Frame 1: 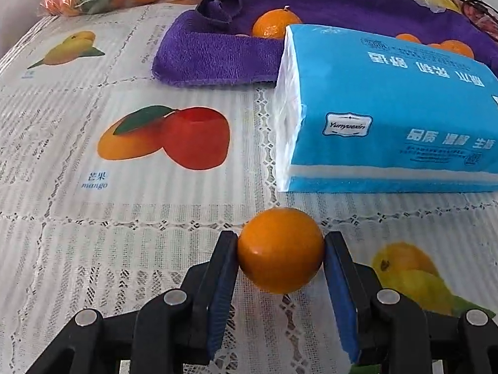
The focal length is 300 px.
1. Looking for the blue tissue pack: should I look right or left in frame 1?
right
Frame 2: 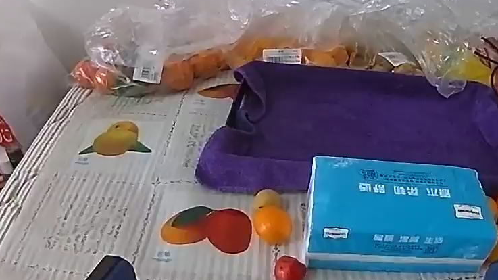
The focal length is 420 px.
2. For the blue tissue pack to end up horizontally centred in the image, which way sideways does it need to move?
left
